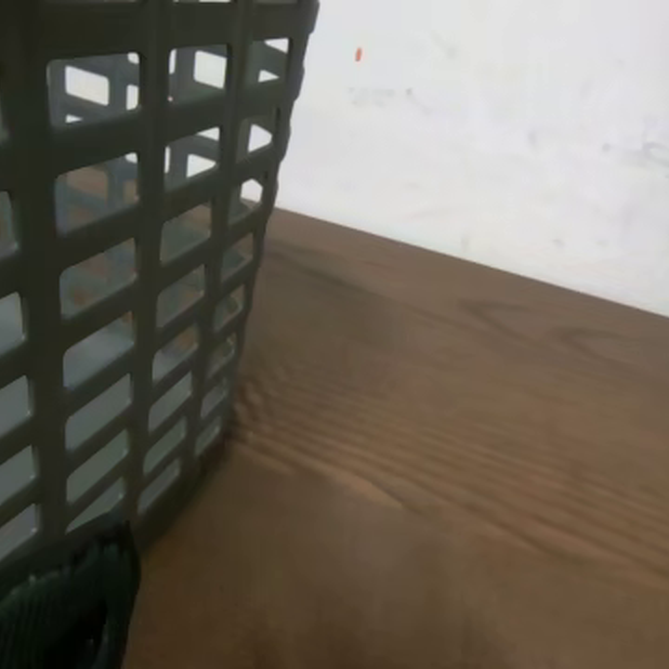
How far does the TCP still need to travel forward to reach the level of the large grey slatted basket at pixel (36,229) (centimetres)? A rough figure will do. Use a full sentence. Answer: The gripper's remaining advance to be level with the large grey slatted basket is 5 centimeters.
What left/right and up/down correction puts the large grey slatted basket dead ahead of the jaws (centimetres)? A rough figure will do. Use a full sentence. Answer: The in-plane displacement between the gripper axis and the large grey slatted basket amounts to 8 centimeters left and 4 centimeters up.
